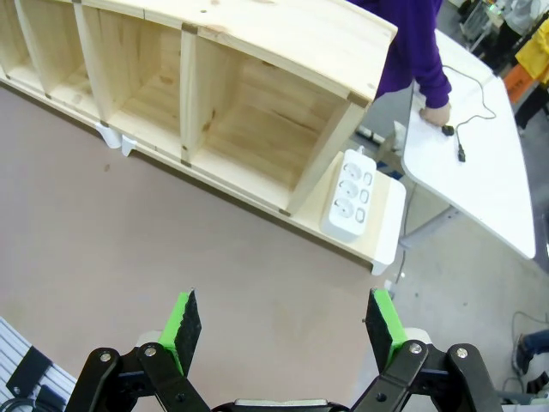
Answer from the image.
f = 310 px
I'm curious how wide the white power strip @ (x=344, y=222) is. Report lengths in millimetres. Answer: Approximately 76 mm.
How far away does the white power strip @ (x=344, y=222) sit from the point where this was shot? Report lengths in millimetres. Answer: Roughly 513 mm.
